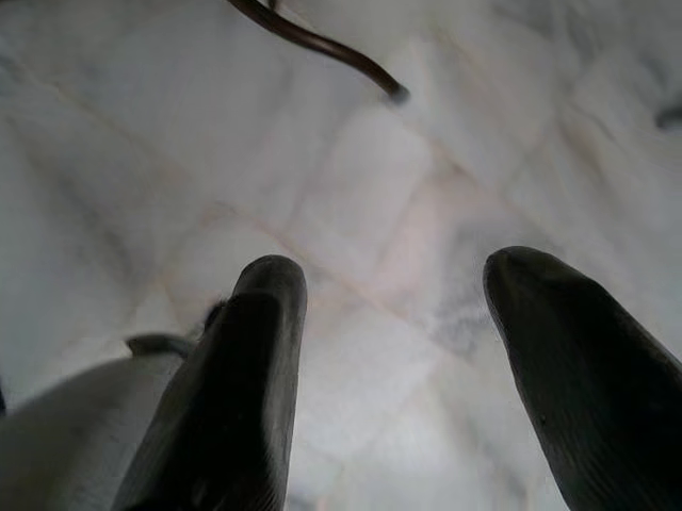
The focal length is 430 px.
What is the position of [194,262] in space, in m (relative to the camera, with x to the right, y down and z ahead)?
(-0.210, 0.012, 0.603)

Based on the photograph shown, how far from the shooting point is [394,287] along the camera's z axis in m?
0.650

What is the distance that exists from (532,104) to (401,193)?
313 millimetres

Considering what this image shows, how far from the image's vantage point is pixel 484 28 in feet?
2.414

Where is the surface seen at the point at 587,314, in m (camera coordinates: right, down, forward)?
(0.039, 0.010, 0.068)

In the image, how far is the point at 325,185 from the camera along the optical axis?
63.3 cm

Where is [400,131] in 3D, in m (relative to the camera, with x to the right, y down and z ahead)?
(0.086, -0.186, 0.651)

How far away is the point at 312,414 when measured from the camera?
2.073 feet

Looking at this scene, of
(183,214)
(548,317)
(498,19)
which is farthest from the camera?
(498,19)

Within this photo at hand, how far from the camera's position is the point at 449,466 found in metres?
0.663

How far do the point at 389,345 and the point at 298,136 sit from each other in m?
0.339

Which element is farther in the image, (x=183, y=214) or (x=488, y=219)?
(x=488, y=219)

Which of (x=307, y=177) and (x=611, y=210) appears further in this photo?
(x=611, y=210)

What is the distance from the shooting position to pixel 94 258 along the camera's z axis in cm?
58.4

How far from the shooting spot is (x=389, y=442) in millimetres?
649

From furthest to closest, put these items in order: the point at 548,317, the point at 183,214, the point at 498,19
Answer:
the point at 498,19 → the point at 183,214 → the point at 548,317

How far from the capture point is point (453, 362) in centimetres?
66.4

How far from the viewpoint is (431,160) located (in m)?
0.659

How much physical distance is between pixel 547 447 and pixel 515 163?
0.700 meters

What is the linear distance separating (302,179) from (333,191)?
0.048 meters

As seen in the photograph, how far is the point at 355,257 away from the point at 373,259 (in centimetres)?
2.8

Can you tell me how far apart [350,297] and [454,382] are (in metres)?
0.212

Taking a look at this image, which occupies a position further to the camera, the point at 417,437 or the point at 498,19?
the point at 498,19
